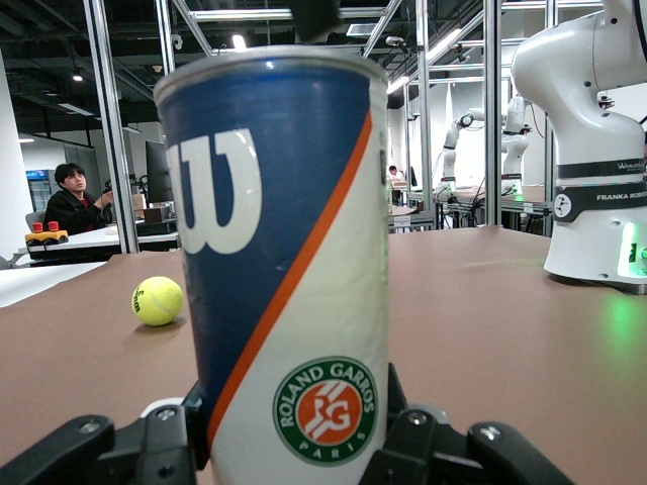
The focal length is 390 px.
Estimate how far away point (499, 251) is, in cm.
88.8
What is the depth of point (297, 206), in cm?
9.9
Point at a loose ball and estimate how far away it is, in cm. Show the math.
Position in the image: (159, 300)
Endpoints: (157, 276), (157, 325)
Span in pixels = 325 − 276 = 49 px
Actual span ≈ 6.9 cm
Distance = focal length × actual span ÷ span in pixels = 390 × 6.9 ÷ 49 = 54.9 cm
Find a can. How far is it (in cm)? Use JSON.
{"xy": [278, 272], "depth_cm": 10.1}
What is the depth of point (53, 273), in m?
1.02
